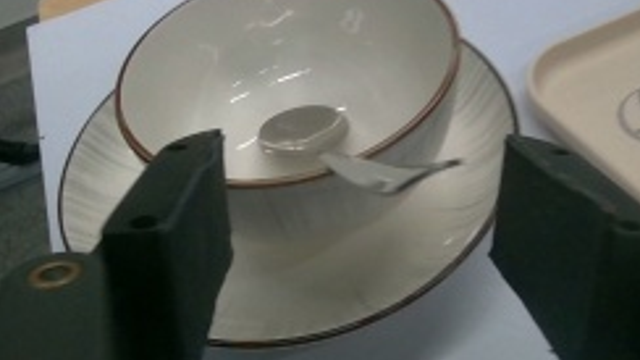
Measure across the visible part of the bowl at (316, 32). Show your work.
Physical size ≈ 10.8 cm
Edge pixels: (116, 99), (449, 99)
Apparent size = 449 - 116 = 333 px
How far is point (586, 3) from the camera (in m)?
0.30
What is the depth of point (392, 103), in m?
0.22
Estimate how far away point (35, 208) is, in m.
1.23
